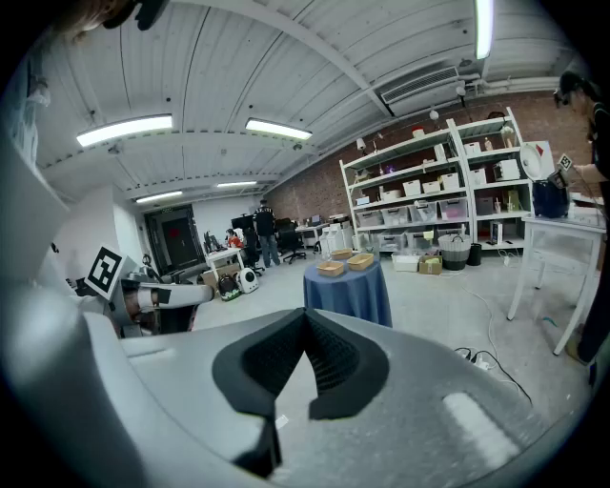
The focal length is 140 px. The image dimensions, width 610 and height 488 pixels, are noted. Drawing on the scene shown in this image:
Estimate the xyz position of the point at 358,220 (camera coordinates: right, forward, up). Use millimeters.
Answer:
(1129, 2886, 408)

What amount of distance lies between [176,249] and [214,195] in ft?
8.092

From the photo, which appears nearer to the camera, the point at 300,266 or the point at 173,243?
the point at 300,266

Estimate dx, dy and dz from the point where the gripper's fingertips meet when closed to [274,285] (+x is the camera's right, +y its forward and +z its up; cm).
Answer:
(-52.0, 233.0, -74.6)

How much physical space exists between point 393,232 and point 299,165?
3340 millimetres

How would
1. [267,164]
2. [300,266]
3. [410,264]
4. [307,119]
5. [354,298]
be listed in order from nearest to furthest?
[354,298] < [410,264] < [307,119] < [300,266] < [267,164]

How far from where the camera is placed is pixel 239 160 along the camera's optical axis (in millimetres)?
3258

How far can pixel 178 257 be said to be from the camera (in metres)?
4.322

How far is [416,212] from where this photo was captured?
1.831 meters

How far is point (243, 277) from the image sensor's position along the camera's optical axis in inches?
88.76

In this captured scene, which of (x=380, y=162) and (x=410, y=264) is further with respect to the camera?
(x=380, y=162)

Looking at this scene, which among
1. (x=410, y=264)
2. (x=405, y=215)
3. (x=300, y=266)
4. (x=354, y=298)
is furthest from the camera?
(x=300, y=266)

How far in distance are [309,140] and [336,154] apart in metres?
0.770

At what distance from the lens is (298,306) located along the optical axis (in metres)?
1.676

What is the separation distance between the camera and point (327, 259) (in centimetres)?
102.1

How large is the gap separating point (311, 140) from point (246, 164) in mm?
1881

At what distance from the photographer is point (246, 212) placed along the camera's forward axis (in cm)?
568.1

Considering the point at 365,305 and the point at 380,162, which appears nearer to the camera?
the point at 365,305

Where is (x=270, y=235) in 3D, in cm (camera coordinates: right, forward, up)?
(-86.9, 353.6, 10.6)

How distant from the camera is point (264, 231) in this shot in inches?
136.61

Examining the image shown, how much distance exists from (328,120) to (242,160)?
232.2 centimetres

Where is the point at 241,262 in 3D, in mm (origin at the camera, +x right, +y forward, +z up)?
(-1172, 2518, -417)

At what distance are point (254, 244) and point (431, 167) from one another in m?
3.672

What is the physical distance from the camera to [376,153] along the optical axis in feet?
6.705

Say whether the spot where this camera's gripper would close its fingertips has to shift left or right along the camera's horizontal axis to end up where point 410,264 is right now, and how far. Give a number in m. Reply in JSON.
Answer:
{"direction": "right", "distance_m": 1.466}

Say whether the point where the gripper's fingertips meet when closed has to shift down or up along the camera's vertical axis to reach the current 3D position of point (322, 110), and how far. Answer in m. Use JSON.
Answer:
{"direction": "up", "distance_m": 2.377}

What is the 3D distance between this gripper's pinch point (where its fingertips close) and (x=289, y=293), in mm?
2104
